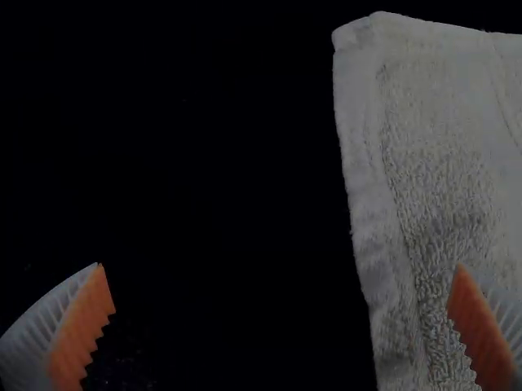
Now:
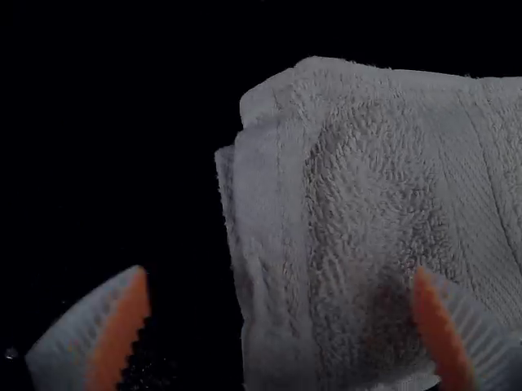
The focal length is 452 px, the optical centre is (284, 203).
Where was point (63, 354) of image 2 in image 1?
on the gripper
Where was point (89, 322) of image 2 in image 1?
on the gripper
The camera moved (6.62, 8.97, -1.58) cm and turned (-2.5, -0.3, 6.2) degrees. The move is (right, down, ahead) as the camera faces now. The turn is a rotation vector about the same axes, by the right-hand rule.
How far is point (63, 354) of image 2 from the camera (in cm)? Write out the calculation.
In image 1: it moves with the camera, so can't triangulate
Depth by eye ~ 8.5 cm
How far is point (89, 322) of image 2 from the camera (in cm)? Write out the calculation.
In image 1: it moves with the camera, so can't triangulate
Depth by eye ~ 9.6 cm
